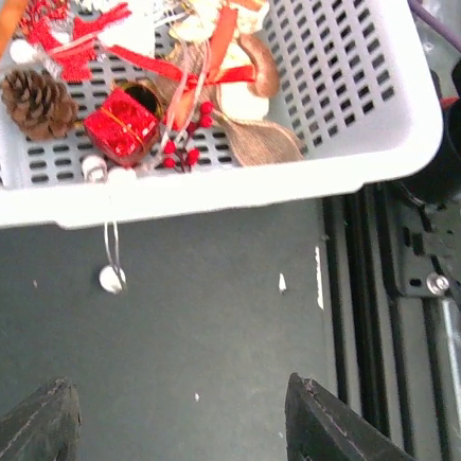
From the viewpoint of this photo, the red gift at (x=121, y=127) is 24.3 centimetres away.
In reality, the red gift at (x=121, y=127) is 3.8 centimetres wide.
